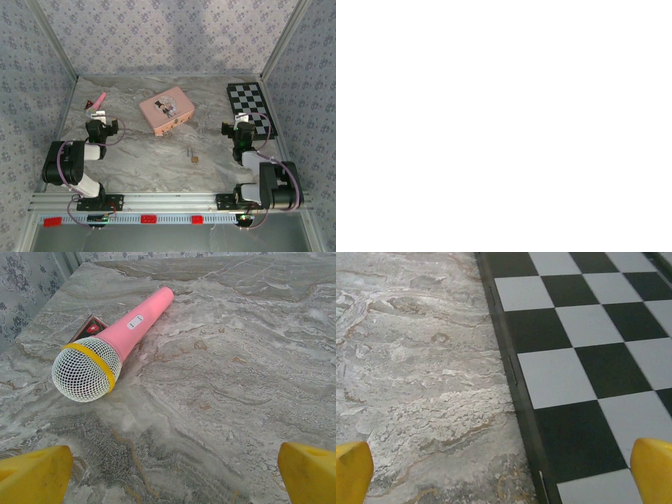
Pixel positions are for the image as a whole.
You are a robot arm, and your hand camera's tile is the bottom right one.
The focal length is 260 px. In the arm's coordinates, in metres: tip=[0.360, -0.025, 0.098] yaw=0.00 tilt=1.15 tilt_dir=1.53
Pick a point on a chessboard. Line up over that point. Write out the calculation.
Chessboard: pixel (586, 326)
Spot straight below the gripper: (490, 502)
Offset right in the image ≈ 0.067 m
Offset up in the image ≈ 0.106 m
Image right, in the arm's axes = (cos(yaw), sin(yaw)) = (cos(0.00), sin(0.00)) = (1.000, 0.000)
Image up, in the arm's axes = (-sin(yaw), cos(yaw)) = (0.000, 1.000)
Move = offset right * image right + offset up * image up = 0.067 * (1.000, 0.000) + 0.106 * (0.000, 1.000) = (0.067, 0.106) m
Target = tip + move = (0.360, -0.025) + (0.067, 0.106) = (0.427, 0.081) m
Distance to move = sqrt(0.067^2 + 0.106^2) = 0.125 m
Lined up already (within 0.02 m)? 0.125 >= 0.02, so no
